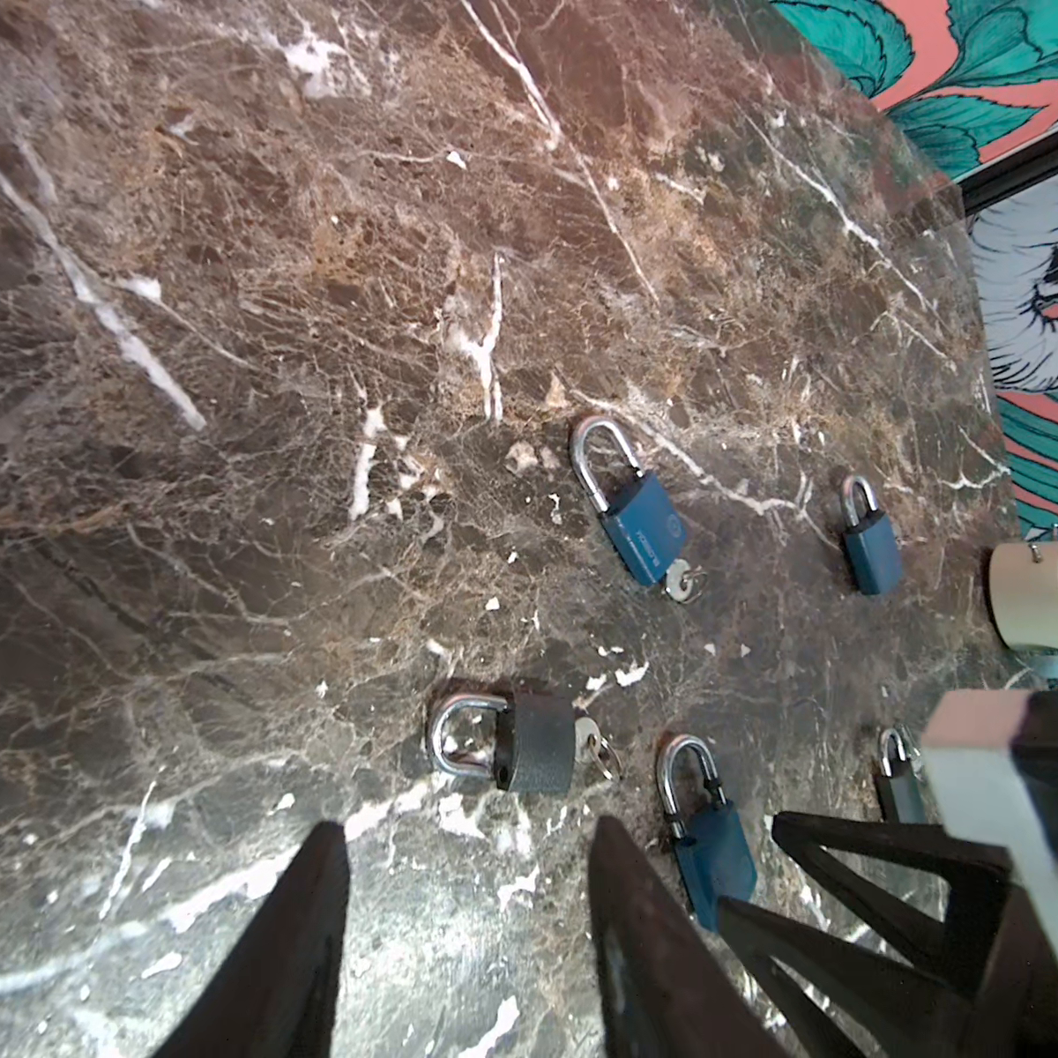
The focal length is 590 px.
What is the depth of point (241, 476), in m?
0.184
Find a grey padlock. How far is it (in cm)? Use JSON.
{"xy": [532, 758], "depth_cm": 21.1}
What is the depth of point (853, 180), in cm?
48.6
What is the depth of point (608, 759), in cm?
24.7
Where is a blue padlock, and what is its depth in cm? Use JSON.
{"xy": [644, 526], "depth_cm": 26.0}
